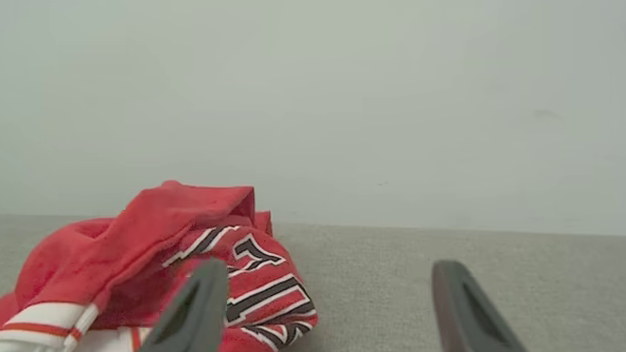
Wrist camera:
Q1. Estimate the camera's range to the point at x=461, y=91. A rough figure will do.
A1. The depth is 550 millimetres.

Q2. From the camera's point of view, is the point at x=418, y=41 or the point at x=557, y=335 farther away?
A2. The more distant is the point at x=418, y=41.

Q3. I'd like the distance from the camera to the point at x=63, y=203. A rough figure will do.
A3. About 661 millimetres from the camera.

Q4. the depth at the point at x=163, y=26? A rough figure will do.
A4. It's 573 millimetres away.

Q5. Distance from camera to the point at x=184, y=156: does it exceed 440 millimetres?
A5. Yes.

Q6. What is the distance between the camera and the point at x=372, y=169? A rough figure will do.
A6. It's roughly 590 millimetres from the lens.

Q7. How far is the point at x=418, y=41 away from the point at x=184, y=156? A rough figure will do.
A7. Roughly 293 millimetres in a straight line.

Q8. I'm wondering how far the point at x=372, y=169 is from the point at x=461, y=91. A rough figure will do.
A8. ~127 millimetres

